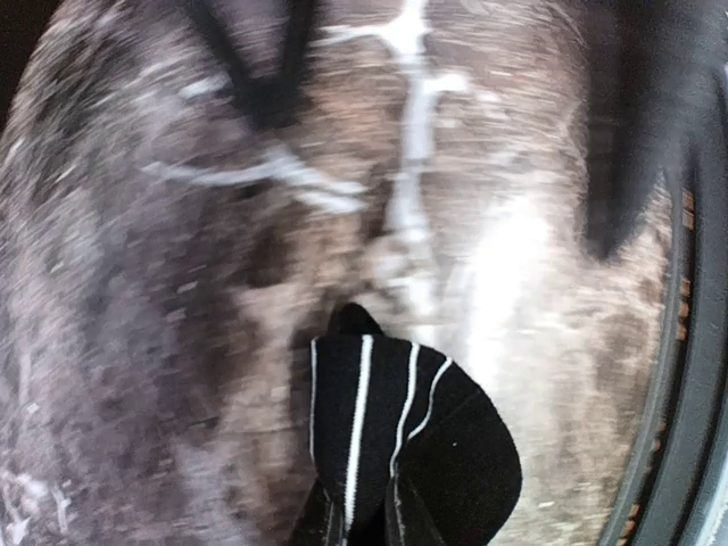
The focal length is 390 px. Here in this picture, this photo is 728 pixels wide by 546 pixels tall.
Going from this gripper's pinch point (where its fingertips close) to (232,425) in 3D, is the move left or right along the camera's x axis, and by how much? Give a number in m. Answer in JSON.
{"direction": "left", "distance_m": 0.036}

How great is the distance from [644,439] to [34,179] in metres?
0.238

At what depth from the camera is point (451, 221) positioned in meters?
0.109

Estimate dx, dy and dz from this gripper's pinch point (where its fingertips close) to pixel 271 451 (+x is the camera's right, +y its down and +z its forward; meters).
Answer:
(-0.025, -0.003, 0.008)

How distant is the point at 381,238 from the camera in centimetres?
10.8

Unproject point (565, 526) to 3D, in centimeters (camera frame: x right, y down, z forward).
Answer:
(6.7, 8.0, 9.4)

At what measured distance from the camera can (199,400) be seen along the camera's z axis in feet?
0.330

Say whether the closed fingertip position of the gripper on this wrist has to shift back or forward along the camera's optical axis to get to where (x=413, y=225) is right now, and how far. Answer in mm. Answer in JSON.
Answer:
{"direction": "forward", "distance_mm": 18}

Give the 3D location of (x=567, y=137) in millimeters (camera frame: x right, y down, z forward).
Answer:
(73, -47, 115)

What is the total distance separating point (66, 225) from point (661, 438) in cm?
21.8

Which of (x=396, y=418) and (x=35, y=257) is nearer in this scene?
(x=396, y=418)

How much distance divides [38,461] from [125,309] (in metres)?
0.070

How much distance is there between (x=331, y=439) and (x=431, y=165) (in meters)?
0.081

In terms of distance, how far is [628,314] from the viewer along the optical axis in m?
0.105

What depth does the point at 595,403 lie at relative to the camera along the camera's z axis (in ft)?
0.329

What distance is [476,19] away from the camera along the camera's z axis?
0.123 m

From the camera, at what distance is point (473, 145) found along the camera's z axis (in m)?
0.113

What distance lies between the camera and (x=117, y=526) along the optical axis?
9.3 cm

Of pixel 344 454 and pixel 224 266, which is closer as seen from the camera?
pixel 344 454

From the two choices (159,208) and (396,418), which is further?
(159,208)

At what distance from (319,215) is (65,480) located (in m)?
0.125

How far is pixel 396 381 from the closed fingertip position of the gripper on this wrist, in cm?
3.1

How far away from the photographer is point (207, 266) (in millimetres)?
107

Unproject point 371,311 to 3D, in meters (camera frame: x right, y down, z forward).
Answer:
(0.005, 0.010, 0.105)

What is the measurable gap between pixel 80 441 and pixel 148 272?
0.062 metres
